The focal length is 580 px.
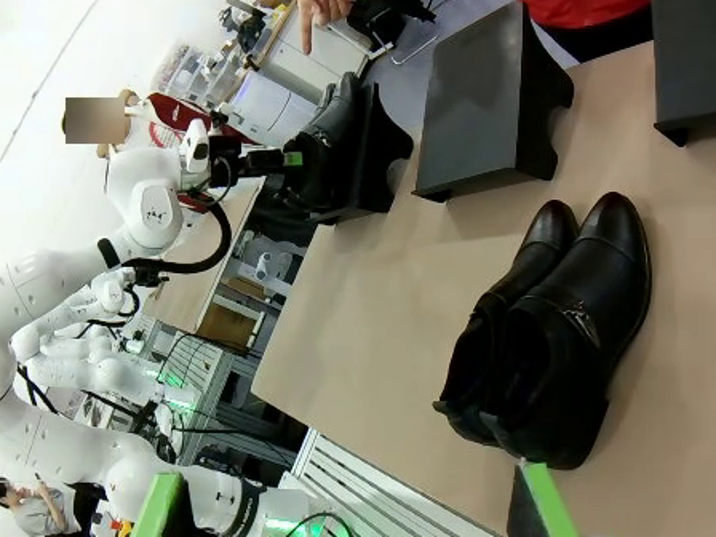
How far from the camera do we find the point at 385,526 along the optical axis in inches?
33.52

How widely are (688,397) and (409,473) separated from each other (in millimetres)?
351

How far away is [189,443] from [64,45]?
3.84m

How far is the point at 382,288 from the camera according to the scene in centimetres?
91.9

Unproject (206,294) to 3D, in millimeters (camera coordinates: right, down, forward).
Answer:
(-526, 88, 1978)

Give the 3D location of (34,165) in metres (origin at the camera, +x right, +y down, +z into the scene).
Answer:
(-2.574, -0.882, 4.116)

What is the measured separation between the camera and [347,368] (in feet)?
2.96

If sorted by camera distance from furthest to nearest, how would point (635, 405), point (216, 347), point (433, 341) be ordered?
point (216, 347) → point (433, 341) → point (635, 405)

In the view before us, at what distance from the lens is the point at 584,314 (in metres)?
0.46

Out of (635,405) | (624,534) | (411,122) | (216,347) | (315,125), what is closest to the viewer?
(624,534)

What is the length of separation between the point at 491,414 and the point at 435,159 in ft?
1.45

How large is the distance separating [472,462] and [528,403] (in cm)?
17.2

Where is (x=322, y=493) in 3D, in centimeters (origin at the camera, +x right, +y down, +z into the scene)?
(-6.7, 42.6, 104.6)

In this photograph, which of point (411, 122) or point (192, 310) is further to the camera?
point (411, 122)

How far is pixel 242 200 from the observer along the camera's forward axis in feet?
7.25

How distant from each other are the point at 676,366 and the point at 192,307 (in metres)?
1.87

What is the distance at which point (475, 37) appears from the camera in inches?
30.04

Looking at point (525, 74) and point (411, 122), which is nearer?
point (525, 74)

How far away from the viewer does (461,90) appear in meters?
0.78

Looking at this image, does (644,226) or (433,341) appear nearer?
(644,226)

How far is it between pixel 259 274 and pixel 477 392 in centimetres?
183.5

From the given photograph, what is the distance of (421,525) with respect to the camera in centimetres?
78.8

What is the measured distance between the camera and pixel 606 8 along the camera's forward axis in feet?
2.50
